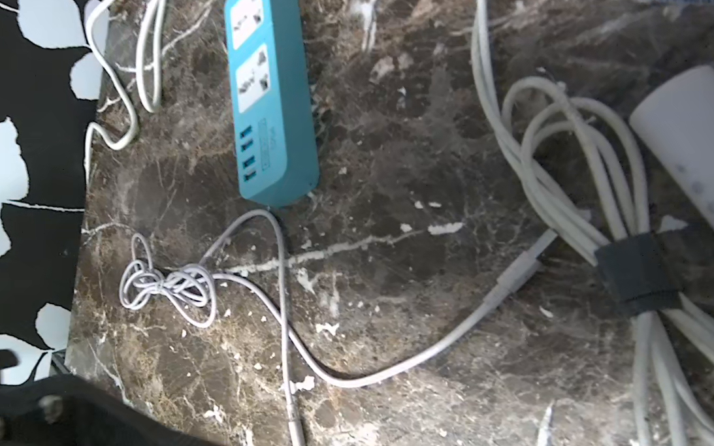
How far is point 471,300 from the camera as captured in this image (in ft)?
0.760

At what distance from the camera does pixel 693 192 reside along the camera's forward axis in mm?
177

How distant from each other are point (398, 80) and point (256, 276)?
158 mm

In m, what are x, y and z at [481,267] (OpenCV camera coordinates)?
(0.057, 0.022, 0.231)

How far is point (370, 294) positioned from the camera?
10.46 inches

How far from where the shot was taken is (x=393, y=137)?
0.274 meters

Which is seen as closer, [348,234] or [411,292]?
[411,292]

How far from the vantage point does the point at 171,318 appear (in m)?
0.394

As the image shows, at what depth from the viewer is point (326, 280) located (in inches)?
11.28

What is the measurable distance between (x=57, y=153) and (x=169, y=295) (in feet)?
1.271

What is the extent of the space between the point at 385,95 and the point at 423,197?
0.066 meters

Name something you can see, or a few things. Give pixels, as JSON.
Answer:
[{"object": "bundled cable", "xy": [639, 282]}]

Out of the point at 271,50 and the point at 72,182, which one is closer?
the point at 271,50

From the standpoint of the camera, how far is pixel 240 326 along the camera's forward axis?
13.02 inches

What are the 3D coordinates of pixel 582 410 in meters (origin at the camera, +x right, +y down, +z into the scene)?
(0.089, 0.072, 0.197)

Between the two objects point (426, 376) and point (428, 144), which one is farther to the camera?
point (428, 144)

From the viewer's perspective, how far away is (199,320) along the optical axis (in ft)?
1.198

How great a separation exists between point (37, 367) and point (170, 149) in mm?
431
